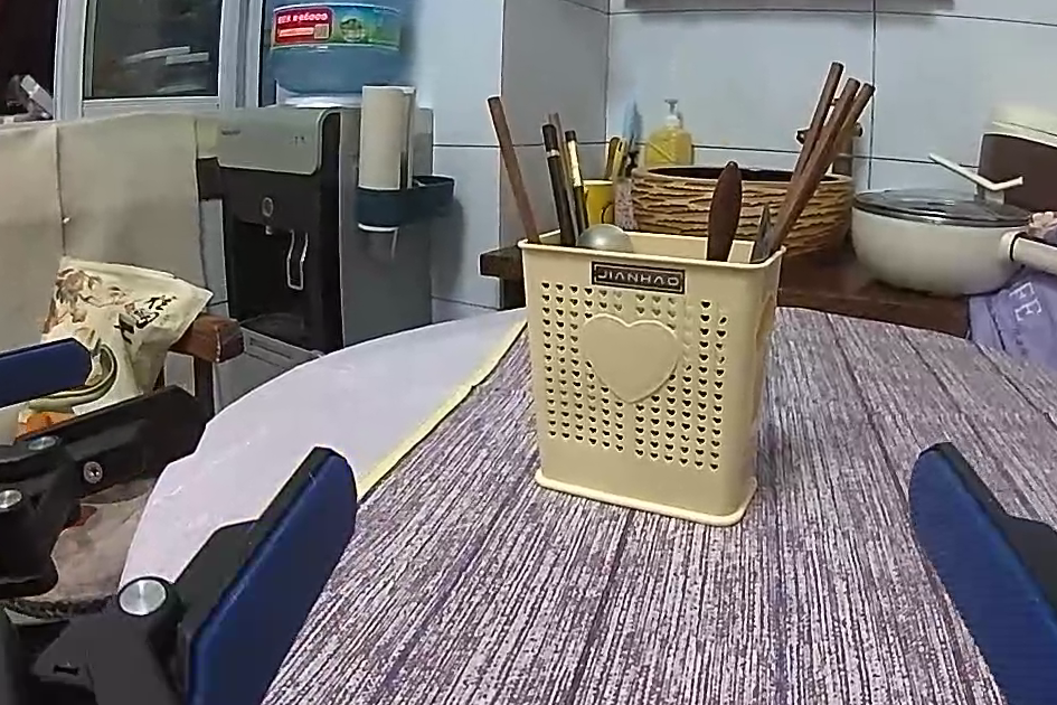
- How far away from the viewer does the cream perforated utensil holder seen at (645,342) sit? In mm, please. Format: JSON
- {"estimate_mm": 370}
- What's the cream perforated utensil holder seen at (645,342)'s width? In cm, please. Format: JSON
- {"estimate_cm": 13.5}
